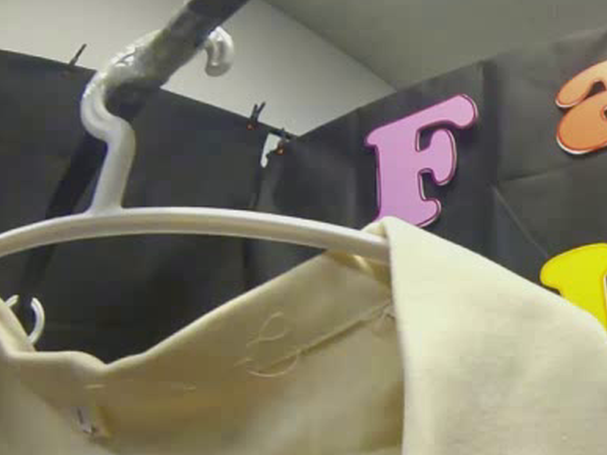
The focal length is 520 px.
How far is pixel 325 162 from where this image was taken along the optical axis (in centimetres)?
123.0

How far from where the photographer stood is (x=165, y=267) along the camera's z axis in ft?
3.48

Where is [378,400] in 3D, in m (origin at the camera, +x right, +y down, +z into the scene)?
(0.019, 0.052, 0.127)

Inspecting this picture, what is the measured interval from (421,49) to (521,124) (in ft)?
6.85

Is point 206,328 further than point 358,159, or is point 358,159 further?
point 358,159

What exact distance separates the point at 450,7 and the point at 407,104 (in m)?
1.65

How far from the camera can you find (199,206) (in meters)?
1.20

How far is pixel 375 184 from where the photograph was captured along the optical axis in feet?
3.50

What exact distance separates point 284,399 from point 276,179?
1212mm

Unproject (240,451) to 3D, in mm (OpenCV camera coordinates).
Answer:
(-23, 69, 134)

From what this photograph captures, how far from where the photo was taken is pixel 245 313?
14.0 centimetres

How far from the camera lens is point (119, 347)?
2.989ft

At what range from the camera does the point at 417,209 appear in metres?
0.95

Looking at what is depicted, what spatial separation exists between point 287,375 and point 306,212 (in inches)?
41.32

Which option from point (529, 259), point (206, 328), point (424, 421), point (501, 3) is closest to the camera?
point (424, 421)

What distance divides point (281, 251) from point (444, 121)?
1.534 ft

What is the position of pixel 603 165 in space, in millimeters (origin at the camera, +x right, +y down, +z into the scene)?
(459, -134, 701)

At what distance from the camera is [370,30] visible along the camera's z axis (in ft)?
8.74

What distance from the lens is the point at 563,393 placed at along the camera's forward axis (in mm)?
98

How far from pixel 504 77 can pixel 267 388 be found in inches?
39.58

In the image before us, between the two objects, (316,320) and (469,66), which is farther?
(469,66)

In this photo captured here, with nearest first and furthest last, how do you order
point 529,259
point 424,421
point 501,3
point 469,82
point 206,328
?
point 424,421 < point 206,328 < point 529,259 < point 469,82 < point 501,3
